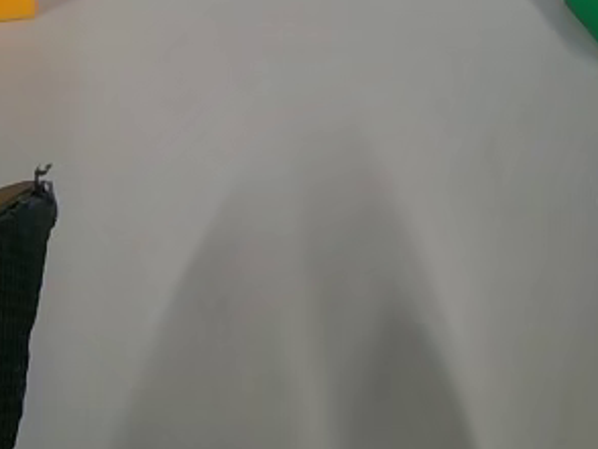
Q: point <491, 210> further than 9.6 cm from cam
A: Yes.
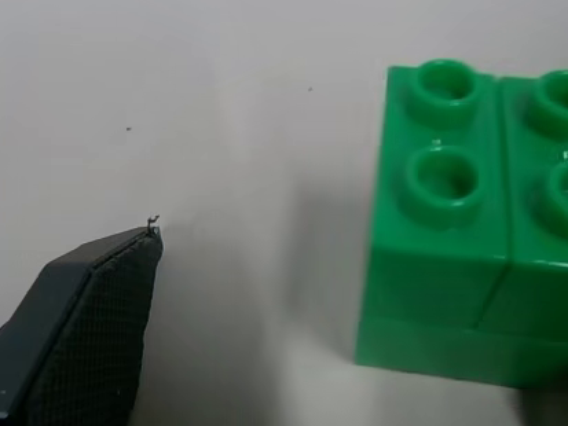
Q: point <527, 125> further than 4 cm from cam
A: Yes.
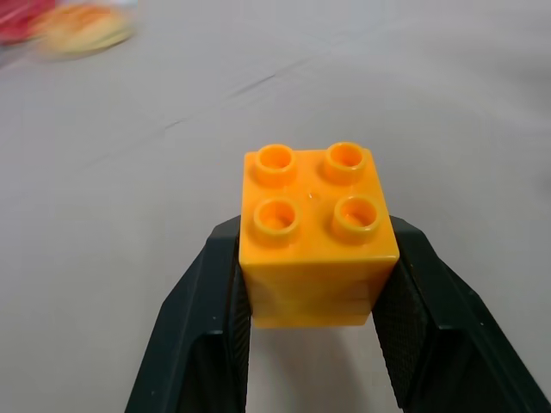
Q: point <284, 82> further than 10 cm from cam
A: Yes.
